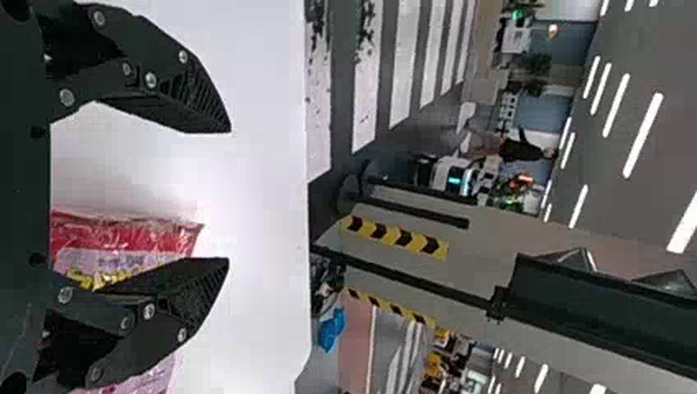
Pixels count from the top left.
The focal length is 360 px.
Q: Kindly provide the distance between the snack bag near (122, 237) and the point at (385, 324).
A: 15.6 ft
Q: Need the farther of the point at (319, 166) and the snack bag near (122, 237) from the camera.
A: The point at (319, 166)
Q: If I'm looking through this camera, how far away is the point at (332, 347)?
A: 10.3 ft
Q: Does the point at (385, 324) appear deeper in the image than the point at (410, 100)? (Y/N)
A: Y
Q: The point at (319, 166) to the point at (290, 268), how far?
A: 5.2 ft
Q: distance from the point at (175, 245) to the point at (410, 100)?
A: 11.1 ft
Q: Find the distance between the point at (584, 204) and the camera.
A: 23.6 ft
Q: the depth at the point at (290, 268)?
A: 2.1 ft
